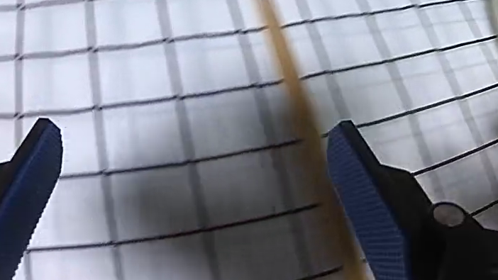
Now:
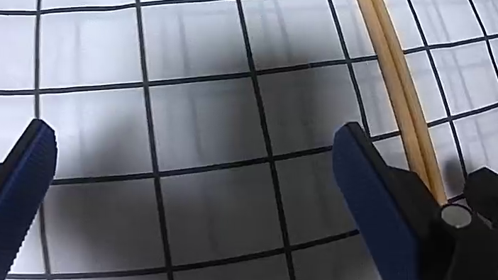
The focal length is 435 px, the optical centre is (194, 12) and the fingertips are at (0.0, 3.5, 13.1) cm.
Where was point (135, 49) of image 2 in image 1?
[94, 146]
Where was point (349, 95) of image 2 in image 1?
[269, 176]
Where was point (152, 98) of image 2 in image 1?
[109, 183]
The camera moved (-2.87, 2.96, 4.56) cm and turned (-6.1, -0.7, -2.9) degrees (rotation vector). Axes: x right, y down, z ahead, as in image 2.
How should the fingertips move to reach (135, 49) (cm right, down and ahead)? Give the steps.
Same point in image 1: (94, 146)
Lens distortion: too large to triangulate
Estimated depth ≈ 18.9 cm
Right of the camera = (x - centre x) * depth / focal length = (135 - 194) * 18.9 / 435 = -2.6 cm
Down from the camera = (y - centre y) * depth / focal length = (49 - 12) * 18.9 / 435 = 1.6 cm
Offset = (right, down, depth) - fingertips = (-2.6, 1.6, 18.9) - (0.0, 3.5, 13.1) = (-2.6, -1.9, 5.8) cm
Between the fingers? no
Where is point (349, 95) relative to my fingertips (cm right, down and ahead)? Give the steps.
Same point in image 1: (269, 176)
Lens distortion: significant, but it mostly cancels in the depth
Without the rotation = (269, 176) rotated by (6.1, 0.7, 2.9) degrees = (265, 129)
Shift in x = 265 - 349 = -84 px
Pixels from centre = 265 - 194 = 71 px
Depth = (focal length * move right - pixels from centre * move ahead) / shift = (435 * (-2.87) - 71 * 4.56) / (-84) = (-1248.45 - 323.76) / (-84) = -1572.21 / (-84) = 18.7 cm
Right of the camera ≈ 7.0 cm
Down from the camera ≈ 3.8 cm
Offset = (right, down, depth) - fingertips = (7.0, 3.8, 18.7) - (0.0, 3.5, 13.1) = (7.0, 0.3, 5.6) cm
Between the fingers? no
